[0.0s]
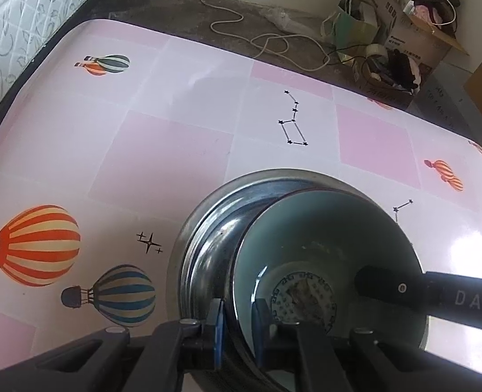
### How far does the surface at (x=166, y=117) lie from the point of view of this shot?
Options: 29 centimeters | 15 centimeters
29 centimeters

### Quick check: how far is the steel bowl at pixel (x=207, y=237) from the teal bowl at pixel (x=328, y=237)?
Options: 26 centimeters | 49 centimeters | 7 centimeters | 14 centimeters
7 centimeters

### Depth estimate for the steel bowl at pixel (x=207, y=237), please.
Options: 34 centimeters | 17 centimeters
17 centimeters

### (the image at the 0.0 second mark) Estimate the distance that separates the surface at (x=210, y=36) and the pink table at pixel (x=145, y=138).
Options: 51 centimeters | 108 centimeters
108 centimeters

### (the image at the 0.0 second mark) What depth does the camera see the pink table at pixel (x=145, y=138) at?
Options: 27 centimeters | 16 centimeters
27 centimeters

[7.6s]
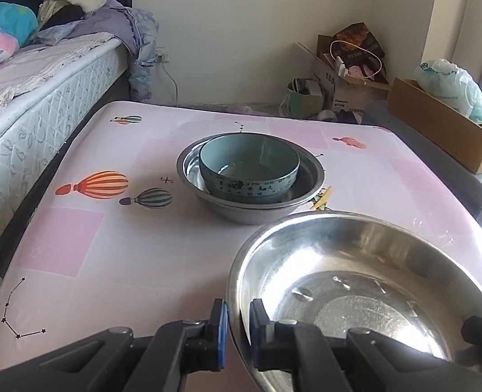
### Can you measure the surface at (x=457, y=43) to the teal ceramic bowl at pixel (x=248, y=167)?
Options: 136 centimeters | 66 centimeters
136 centimeters

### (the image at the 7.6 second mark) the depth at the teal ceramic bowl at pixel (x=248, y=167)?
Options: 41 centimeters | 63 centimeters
41 centimeters

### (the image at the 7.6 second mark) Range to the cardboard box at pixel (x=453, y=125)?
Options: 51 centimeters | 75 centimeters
75 centimeters

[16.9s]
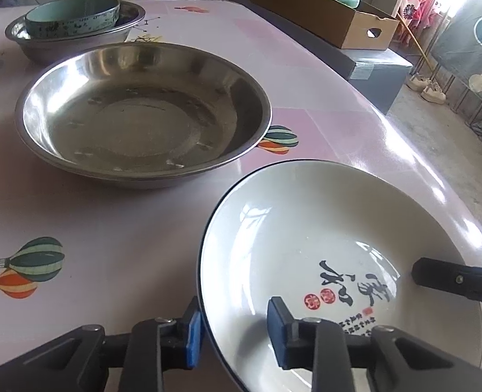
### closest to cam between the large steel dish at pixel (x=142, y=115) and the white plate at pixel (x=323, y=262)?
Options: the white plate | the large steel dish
the white plate

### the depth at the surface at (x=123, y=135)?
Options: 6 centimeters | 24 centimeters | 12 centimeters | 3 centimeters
24 centimeters

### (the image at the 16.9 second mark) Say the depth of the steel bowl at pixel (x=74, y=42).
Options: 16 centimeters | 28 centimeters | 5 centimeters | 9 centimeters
28 centimeters

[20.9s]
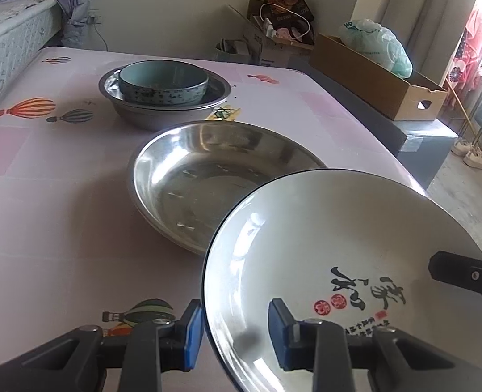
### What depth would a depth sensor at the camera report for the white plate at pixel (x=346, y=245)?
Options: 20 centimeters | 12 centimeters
20 centimeters

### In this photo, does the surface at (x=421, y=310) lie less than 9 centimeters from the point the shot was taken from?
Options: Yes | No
No

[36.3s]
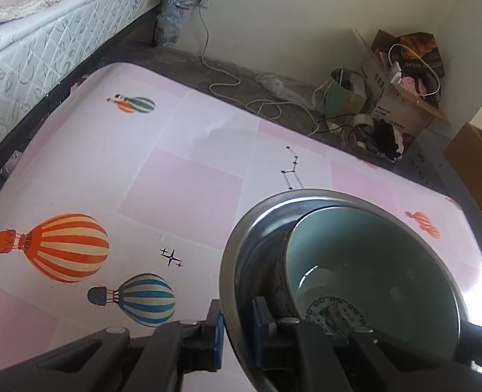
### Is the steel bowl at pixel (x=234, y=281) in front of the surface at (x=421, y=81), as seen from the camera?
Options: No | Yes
Yes

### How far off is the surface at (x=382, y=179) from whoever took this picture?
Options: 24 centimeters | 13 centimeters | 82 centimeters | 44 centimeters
44 centimeters

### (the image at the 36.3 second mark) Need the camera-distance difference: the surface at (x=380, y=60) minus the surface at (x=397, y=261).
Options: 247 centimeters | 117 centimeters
117 centimeters

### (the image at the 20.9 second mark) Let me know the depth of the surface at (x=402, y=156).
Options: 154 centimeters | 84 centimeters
84 centimeters

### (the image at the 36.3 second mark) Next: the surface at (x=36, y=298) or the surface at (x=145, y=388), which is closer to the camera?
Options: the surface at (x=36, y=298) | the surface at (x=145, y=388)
the surface at (x=145, y=388)

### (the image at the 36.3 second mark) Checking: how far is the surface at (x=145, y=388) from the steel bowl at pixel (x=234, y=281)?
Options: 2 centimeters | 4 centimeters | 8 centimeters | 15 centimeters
8 centimeters

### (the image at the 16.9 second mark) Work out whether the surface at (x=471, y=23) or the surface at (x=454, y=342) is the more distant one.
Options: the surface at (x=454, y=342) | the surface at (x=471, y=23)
the surface at (x=471, y=23)

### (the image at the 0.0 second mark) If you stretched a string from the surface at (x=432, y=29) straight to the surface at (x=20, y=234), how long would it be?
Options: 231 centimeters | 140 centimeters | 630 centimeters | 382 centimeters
140 centimeters

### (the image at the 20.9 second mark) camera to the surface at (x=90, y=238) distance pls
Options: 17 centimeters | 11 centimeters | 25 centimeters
25 centimeters

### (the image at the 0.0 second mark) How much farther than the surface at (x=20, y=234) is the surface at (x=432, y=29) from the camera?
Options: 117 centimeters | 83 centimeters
83 centimeters

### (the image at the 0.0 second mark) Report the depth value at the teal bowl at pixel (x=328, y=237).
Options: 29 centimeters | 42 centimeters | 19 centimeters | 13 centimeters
19 centimeters

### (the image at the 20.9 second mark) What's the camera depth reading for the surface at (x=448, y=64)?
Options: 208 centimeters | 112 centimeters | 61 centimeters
112 centimeters

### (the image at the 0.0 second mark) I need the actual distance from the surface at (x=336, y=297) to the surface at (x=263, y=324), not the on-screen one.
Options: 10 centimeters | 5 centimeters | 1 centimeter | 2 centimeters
10 centimeters

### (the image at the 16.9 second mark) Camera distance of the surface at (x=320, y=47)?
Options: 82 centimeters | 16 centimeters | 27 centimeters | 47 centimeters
82 centimeters

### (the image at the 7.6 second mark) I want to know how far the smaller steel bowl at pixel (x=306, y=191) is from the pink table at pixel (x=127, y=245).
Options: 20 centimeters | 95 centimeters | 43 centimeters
20 centimeters

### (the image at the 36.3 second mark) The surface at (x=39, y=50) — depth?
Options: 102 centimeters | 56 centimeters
56 centimeters

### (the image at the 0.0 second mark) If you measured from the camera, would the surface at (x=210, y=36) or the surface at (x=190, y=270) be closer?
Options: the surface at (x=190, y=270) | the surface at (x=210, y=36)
the surface at (x=190, y=270)

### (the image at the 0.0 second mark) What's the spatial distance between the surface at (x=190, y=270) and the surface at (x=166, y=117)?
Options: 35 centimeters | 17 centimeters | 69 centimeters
17 centimeters

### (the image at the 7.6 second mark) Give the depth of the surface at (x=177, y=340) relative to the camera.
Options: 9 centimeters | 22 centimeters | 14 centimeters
9 centimeters

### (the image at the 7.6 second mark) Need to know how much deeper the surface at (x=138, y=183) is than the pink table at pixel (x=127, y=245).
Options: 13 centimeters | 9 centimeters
9 centimeters

